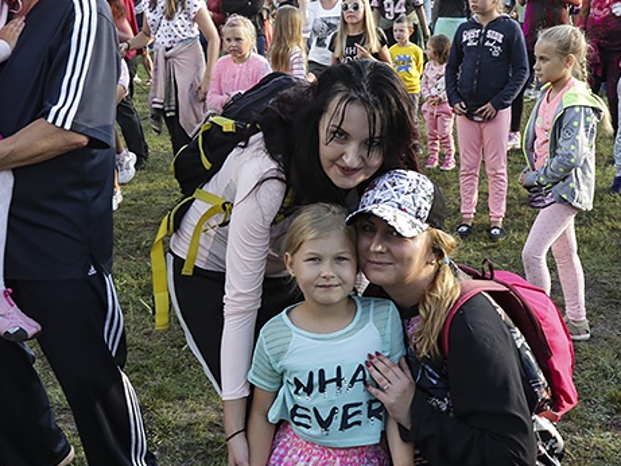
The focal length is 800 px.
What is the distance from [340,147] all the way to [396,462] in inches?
37.3

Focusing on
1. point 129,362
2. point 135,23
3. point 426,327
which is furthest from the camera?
point 135,23

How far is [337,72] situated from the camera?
7.74ft

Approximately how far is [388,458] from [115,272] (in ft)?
11.6

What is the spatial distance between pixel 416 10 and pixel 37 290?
10.2m

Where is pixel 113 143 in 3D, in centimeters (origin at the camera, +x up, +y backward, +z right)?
(32, -283, -70)

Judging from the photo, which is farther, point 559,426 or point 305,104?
point 559,426

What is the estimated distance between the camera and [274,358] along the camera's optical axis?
2440 mm

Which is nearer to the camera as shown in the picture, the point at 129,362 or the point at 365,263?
the point at 365,263

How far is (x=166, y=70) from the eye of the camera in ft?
24.5

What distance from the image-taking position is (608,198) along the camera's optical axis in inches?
279

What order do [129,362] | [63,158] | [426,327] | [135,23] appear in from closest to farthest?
[426,327] < [63,158] < [129,362] < [135,23]

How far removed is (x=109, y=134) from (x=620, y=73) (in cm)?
644

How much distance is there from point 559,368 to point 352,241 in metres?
0.71

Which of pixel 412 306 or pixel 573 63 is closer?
pixel 412 306

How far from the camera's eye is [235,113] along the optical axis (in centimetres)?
255

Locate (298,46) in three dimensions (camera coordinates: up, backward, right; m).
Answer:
(1.51, -6.50, -0.10)

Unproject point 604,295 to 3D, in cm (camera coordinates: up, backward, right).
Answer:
(-41, -517, 189)

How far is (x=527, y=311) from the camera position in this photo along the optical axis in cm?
237

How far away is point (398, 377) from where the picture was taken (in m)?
2.32

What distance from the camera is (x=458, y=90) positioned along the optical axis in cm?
632

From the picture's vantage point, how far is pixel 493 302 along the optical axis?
2339 millimetres

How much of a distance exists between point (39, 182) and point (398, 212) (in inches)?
49.1
